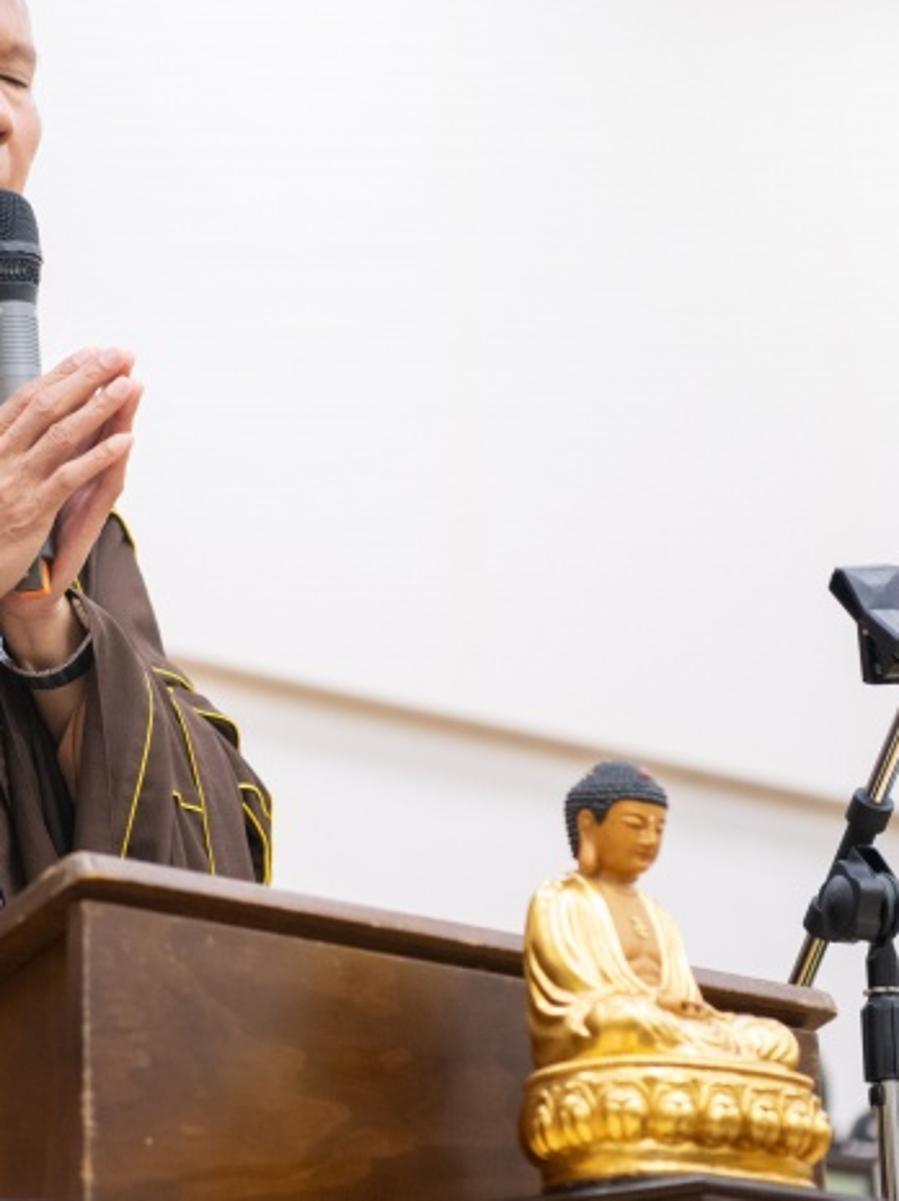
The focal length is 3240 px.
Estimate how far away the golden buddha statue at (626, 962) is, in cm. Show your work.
Endpoints: (621, 761), (621, 1182)
Physical size ≈ 21.7 cm
Apparent size = 1182 − 761 = 421 px
Depth = focal length × physical size ÷ apparent size = 3240 × 21.7 ÷ 421 = 167.0 cm
